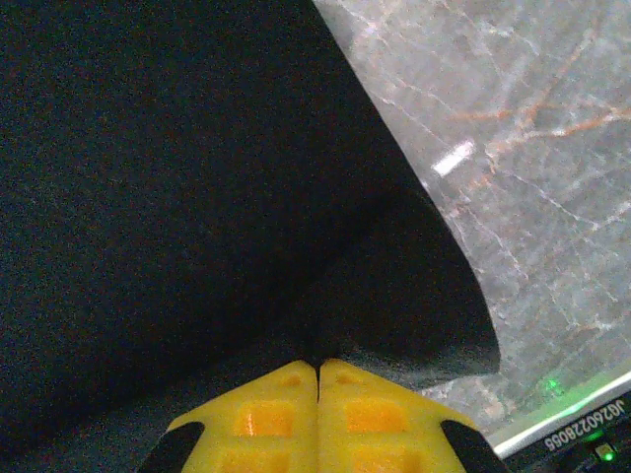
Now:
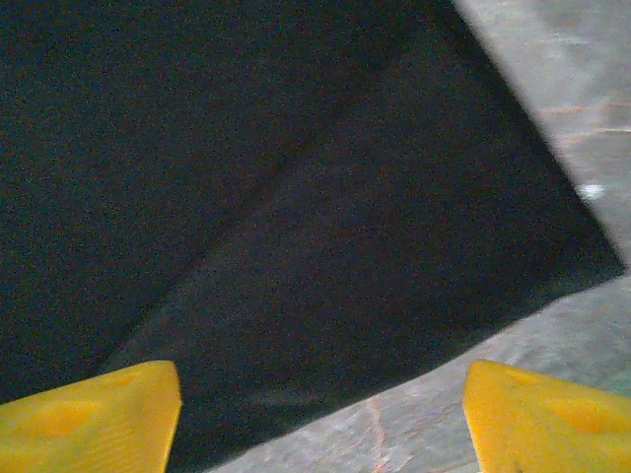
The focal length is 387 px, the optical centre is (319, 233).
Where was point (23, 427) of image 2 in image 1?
on the gripper
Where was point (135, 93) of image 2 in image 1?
out of view
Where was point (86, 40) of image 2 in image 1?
out of view
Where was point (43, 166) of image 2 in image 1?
out of view
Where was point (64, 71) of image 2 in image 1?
out of view
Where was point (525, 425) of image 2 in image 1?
on the gripper
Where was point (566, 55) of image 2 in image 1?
[490, 50]
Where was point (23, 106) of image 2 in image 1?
out of view
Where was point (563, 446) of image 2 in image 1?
on the gripper
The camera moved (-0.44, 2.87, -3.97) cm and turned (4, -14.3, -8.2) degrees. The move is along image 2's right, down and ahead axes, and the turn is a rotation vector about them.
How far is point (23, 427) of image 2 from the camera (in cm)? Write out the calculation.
In image 1: it moves with the camera, so can't triangulate
Estimated depth ≈ 6.5 cm
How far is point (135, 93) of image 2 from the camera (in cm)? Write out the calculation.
In image 1: out of view, so can't triangulate
Estimated depth ≈ 19.7 cm
